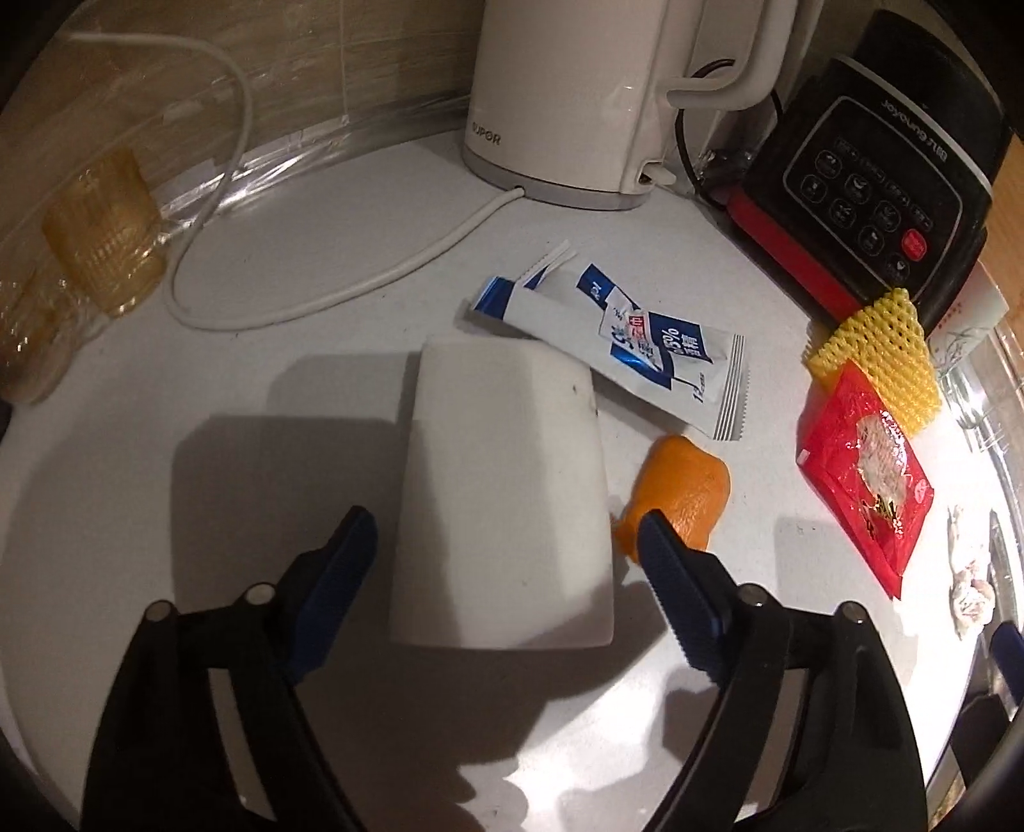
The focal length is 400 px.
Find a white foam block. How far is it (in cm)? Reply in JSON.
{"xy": [500, 461], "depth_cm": 11.4}
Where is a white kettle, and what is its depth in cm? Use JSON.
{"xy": [576, 96], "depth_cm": 16.1}
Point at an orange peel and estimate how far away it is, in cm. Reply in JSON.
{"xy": [685, 487], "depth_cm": 12.8}
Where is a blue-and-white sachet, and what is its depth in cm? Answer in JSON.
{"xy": [640, 340], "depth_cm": 15.0}
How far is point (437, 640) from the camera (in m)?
0.09
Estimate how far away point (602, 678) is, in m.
0.10
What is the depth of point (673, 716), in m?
0.10
